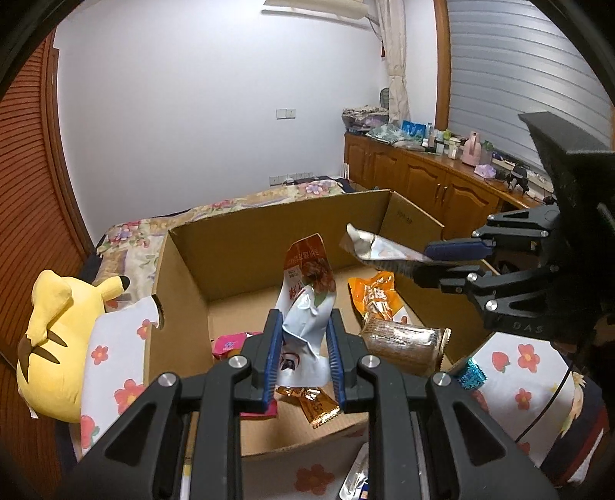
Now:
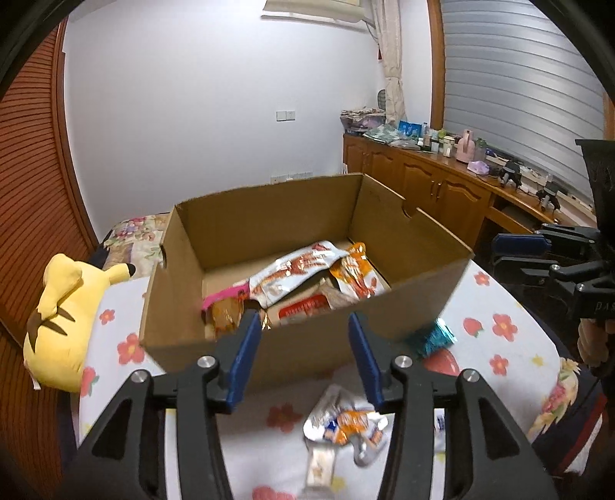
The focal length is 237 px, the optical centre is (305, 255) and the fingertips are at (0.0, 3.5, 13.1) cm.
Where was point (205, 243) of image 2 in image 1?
[207, 273]
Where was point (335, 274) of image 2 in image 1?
[360, 308]
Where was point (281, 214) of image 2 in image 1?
[296, 238]
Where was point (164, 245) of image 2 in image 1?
[157, 293]
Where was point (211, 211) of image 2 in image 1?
[213, 236]
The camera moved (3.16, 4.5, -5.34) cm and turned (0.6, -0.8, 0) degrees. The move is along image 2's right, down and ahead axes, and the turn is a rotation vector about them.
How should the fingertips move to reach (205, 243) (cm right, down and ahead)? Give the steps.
Same point in image 1: (207, 273)
Lens distortion: too large to triangulate
Depth by eye ~ 34.1 cm
Right of the camera ~ -15.5 cm
Down from the camera ~ -1.8 cm
From the fingertips = (right, down, depth) - fingertips = (-15.5, -1.8, 34.1) - (0.0, 3.5, 13.1) = (-15.5, -5.3, 21.0) cm
Would closing now pinch that exact spot? no
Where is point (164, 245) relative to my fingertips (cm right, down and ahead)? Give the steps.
Same point in image 1: (157, 293)
Lens distortion: too large to triangulate
Depth by eye ~ 22.2 cm
Right of the camera ~ -15.2 cm
Down from the camera ~ -1.0 cm
From the fingertips = (right, down, depth) - fingertips = (-15.2, -1.0, 22.2) - (0.0, 3.5, 13.1) = (-15.2, -4.5, 9.1) cm
Would closing now pinch that exact spot? no
